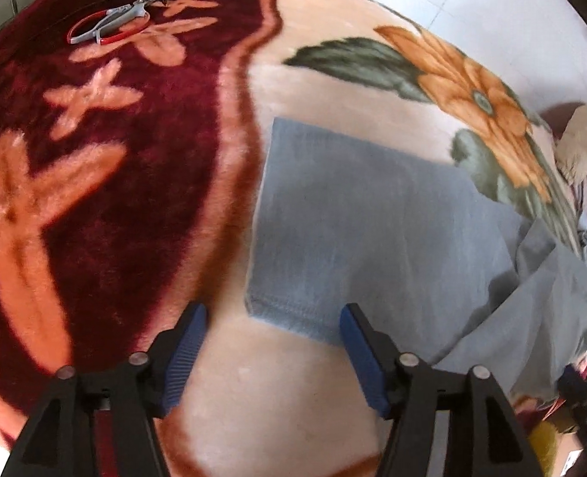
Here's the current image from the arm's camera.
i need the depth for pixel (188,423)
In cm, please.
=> Maybe 10 centimeters.
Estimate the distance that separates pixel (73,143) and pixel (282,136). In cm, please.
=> Roughly 15 centimeters in a straight line.
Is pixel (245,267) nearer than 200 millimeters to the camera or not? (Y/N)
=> Y.
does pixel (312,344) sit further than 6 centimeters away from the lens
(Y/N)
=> Y.
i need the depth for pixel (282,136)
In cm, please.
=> Depth: 17 centimeters.
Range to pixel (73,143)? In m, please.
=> Pixel (73,143) sits about 0.13 meters away.
